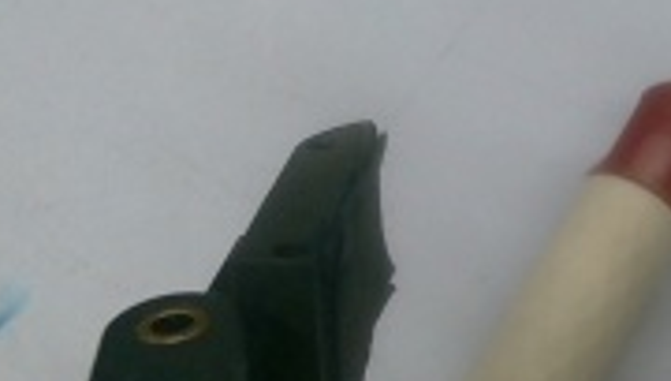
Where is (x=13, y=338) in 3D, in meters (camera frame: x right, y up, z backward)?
(-0.070, -0.032, -0.195)

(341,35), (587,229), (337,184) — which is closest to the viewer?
(337,184)

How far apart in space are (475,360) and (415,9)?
4.16 inches

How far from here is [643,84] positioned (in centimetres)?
20.4

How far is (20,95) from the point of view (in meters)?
0.234

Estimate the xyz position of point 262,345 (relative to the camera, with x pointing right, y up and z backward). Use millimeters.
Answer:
(-6, -15, -79)

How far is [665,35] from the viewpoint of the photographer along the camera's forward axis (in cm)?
21.2

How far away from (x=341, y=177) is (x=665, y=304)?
0.112 meters

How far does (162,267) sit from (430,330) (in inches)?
2.55

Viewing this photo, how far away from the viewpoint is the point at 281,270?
0.077m

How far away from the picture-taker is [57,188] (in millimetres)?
215

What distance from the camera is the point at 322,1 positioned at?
0.778 feet

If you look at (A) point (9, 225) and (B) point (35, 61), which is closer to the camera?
(A) point (9, 225)

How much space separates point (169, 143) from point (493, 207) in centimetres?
8.5

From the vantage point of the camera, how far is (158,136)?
0.720ft

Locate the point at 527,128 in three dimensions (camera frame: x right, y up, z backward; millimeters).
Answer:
(49, 16, -203)

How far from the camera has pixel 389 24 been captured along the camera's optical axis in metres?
0.229

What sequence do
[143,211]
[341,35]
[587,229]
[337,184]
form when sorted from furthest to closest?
[341,35], [143,211], [587,229], [337,184]

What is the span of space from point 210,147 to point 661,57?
0.400 feet

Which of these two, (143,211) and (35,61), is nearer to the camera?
(143,211)

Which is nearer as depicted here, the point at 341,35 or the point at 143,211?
the point at 143,211

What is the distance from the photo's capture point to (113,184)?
8.40 inches

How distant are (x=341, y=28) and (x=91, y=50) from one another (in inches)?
2.74
